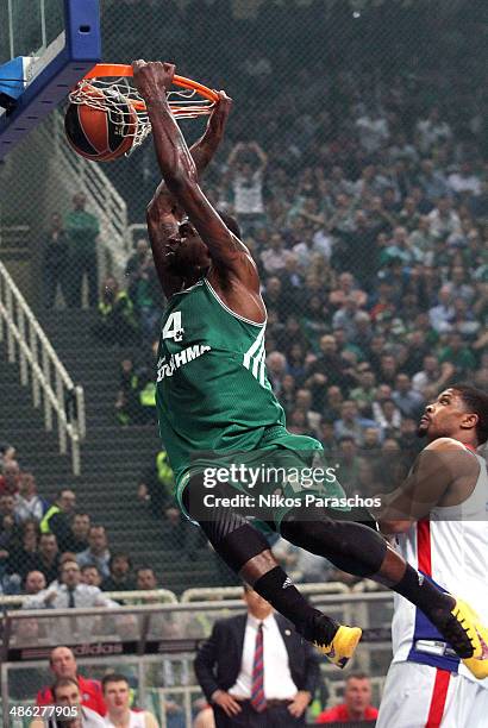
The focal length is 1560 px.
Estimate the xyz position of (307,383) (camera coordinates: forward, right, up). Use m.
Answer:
(11.66, 0.48, -0.15)

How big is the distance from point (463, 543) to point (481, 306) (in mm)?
6335

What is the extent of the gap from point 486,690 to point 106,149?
277cm

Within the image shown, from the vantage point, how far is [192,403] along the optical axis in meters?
6.14

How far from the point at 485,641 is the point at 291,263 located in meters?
6.44

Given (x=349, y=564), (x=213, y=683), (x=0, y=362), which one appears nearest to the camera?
(x=349, y=564)

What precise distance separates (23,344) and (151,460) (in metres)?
1.24

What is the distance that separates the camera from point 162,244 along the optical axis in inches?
262

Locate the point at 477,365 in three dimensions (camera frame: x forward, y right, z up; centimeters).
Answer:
(1197, 180, -1)

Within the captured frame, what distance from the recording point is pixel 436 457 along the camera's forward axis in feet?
20.2

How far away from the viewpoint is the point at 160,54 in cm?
1158

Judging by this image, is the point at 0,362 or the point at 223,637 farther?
the point at 0,362

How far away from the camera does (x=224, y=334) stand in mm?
6152

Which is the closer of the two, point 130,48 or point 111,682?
point 111,682

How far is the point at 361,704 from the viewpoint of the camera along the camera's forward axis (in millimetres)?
9602

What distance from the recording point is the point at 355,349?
12.0 meters

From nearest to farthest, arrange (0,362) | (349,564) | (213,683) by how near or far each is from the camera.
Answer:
1. (349,564)
2. (213,683)
3. (0,362)

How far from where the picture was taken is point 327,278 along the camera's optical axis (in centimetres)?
1217

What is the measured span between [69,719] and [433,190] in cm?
580

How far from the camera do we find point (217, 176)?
12023mm

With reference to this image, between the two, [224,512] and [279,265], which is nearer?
[224,512]

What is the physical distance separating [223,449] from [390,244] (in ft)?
21.9

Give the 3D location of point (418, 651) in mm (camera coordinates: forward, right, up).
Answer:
(6176, 692, -1141)
